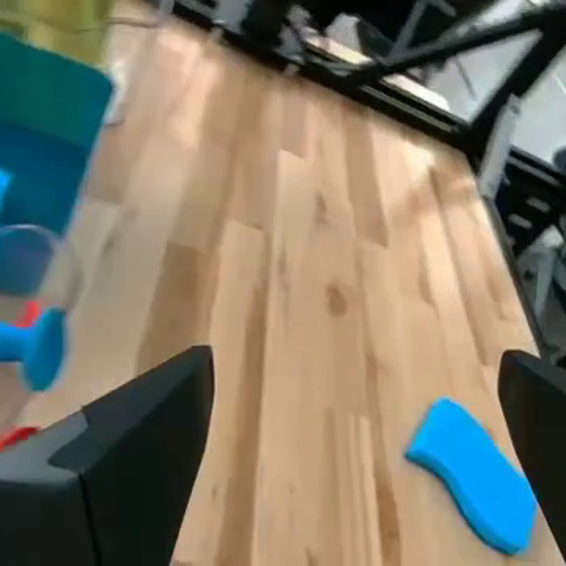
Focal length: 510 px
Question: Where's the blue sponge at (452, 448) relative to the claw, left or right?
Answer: right

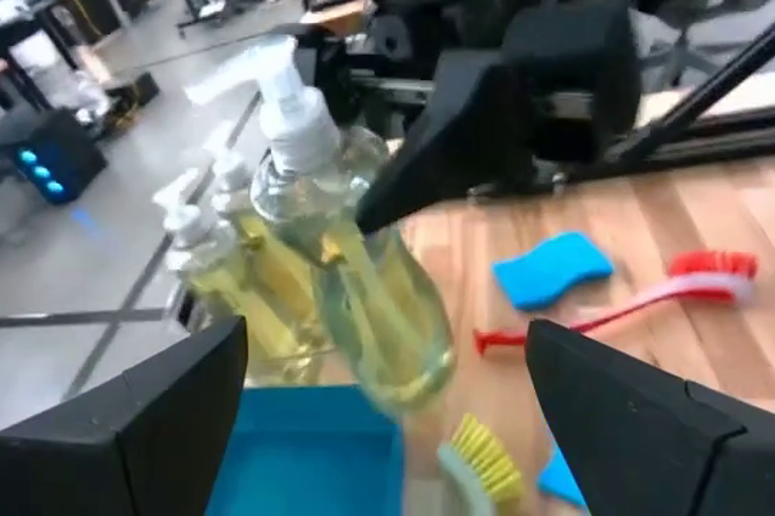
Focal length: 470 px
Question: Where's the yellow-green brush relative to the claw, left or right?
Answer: right

